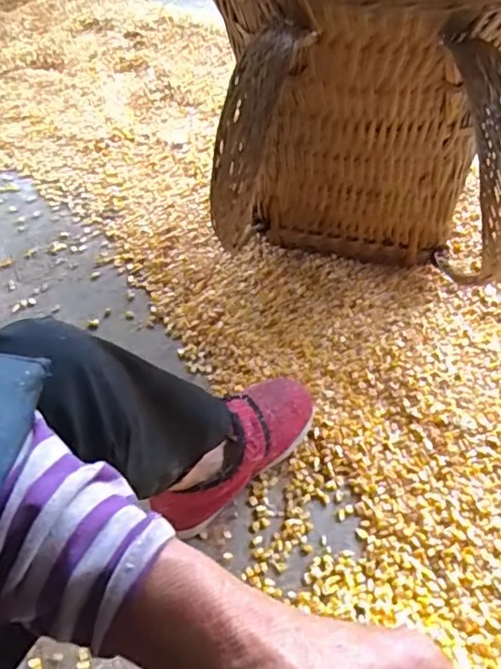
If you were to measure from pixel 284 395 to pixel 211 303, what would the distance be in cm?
22.5

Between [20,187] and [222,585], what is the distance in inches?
38.82

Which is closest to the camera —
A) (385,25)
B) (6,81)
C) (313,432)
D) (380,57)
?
(385,25)

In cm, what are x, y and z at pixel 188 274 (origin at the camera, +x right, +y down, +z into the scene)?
(-9.7, -9.8, 93.6)

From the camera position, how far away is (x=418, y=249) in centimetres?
90.9

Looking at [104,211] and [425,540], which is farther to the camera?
[104,211]

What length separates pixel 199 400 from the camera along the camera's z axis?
0.50 m

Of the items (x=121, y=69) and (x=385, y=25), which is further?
(x=121, y=69)

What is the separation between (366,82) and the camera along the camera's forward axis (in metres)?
0.63

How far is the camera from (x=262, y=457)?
2.159 ft

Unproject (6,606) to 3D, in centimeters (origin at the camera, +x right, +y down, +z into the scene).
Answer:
(-9.9, 11.1, 25.1)

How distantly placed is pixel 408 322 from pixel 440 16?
0.47 meters

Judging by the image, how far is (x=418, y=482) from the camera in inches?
28.69

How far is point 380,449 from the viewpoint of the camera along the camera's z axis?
2.490 ft

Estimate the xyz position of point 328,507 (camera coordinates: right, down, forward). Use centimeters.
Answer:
(9.7, 21.0, 71.9)

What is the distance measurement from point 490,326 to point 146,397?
620mm

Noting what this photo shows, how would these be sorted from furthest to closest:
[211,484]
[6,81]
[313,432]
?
[6,81], [313,432], [211,484]

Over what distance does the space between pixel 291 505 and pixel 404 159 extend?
0.47 metres

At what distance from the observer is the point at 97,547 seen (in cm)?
24.1

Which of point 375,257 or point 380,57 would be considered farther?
point 375,257

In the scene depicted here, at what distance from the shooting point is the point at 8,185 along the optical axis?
105.9cm

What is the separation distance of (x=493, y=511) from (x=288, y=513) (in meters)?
0.25

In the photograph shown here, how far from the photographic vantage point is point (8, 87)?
3.995 ft
